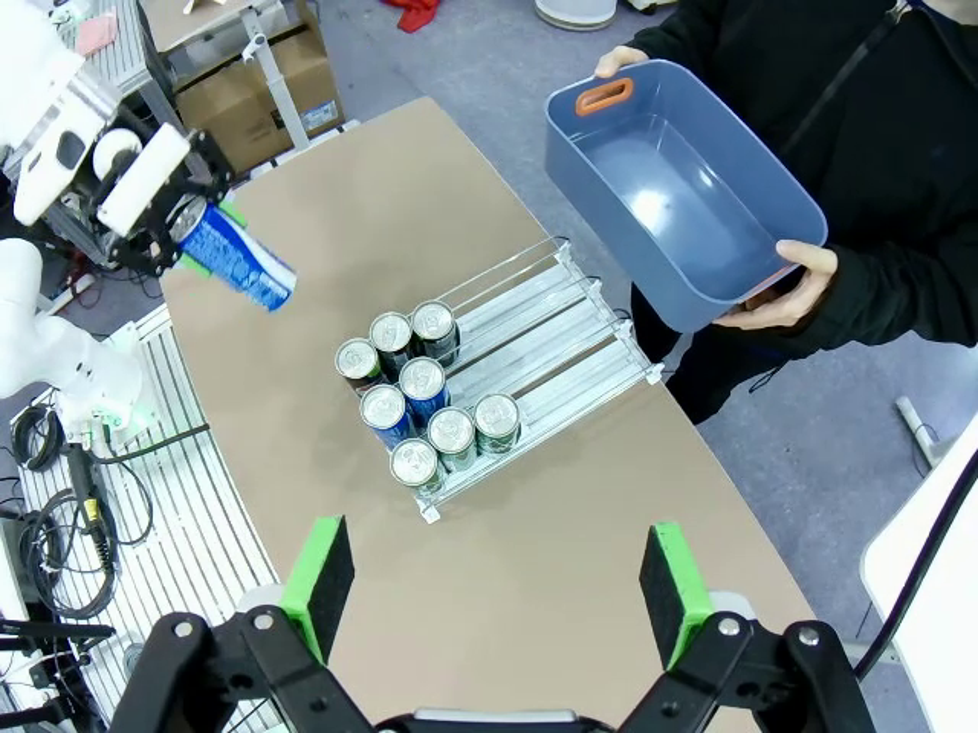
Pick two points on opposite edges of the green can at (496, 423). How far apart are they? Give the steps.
Physical size ≈ 4.8 cm
Endpoints: (476, 423), (520, 423)
Apparent size = 520 − 476 = 44 px
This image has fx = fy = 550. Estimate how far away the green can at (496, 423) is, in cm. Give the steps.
Distance = focal length × physical size / apparent size = 550 × 4.8 / 44 = 60.0 cm
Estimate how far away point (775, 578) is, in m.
0.657
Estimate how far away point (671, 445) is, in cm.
72.3
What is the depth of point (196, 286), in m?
0.821
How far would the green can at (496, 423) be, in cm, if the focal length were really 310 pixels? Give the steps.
Distance = focal length × physical size / apparent size = 310 × 4.8 / 44 = 33.8 cm
